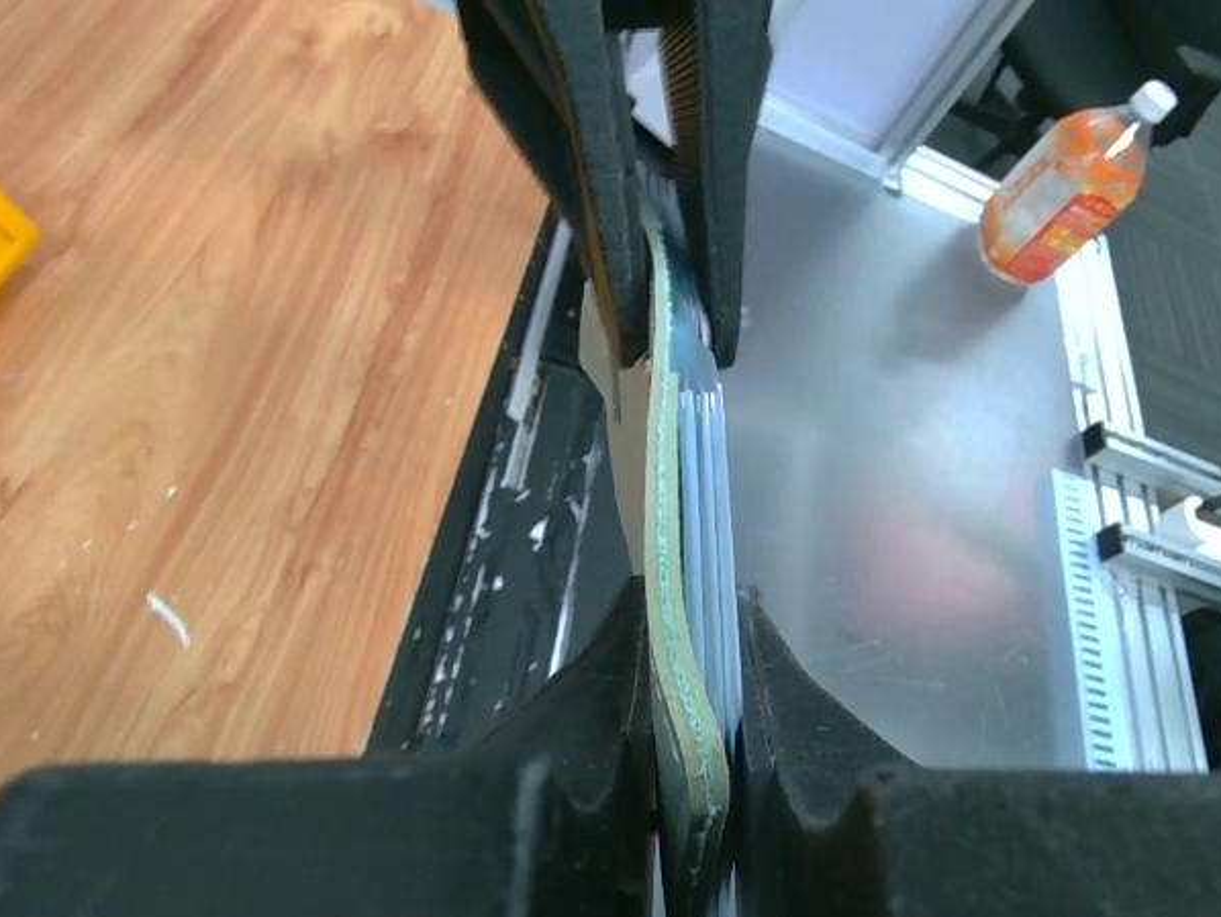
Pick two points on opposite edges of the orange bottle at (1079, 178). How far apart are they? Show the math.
Actual span ≈ 10.0 cm
Edge pixels: (1040, 139), (1116, 216)
Span in the image = √((1116 - 1040)² + (216 - 139)²) = 108 px
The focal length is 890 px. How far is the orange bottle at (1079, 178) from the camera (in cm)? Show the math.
Distance from the camera = focal length × actual span / span in the image = 890 × 10.0 / 108 = 82.4 cm
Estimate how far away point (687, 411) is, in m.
0.119
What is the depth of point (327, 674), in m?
0.458
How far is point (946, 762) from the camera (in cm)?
59.2
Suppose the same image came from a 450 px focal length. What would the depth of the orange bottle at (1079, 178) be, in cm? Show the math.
Distance from the camera = focal length × actual span / span in the image = 450 × 10.0 / 108 = 41.7 cm
